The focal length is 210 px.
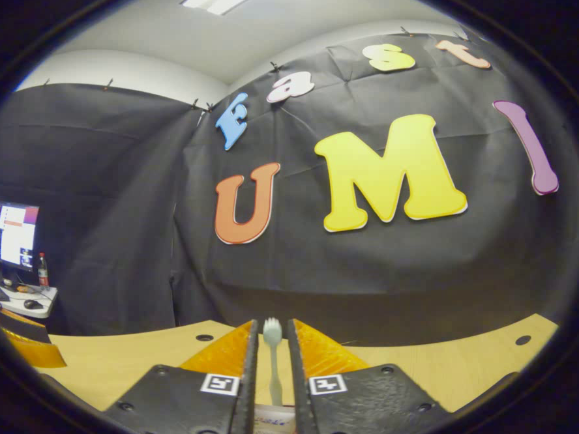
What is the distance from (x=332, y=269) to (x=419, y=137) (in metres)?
0.44

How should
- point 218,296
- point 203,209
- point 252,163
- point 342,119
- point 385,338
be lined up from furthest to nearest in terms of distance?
point 203,209 > point 252,163 > point 218,296 > point 342,119 > point 385,338

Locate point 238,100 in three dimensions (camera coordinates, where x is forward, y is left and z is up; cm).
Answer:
(99.4, 27.6, 76.1)

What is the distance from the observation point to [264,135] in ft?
2.57

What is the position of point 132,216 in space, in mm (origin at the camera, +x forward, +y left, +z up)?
(841, 791, 19)

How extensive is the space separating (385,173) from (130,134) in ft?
4.21

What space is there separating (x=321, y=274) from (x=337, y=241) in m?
0.10

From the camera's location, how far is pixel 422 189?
1.307 feet

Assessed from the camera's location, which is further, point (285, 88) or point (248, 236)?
point (285, 88)

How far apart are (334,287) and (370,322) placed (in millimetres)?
134

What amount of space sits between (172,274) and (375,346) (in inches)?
37.53

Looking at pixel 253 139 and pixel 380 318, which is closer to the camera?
pixel 380 318

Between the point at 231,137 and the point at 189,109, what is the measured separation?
65.0 cm

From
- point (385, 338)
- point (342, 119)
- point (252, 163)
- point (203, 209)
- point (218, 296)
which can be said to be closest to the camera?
point (385, 338)

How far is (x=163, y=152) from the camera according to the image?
1.02 metres

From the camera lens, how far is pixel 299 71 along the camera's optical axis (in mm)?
774

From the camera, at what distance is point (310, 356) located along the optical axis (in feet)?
0.26

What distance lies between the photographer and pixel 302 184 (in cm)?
60.6

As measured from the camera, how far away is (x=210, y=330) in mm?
567

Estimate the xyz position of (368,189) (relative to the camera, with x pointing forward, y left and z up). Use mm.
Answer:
(482, -193, 77)

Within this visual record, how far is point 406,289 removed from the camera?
1.201 feet

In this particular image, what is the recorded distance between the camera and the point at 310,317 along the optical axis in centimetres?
46.7

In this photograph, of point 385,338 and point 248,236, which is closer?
point 385,338
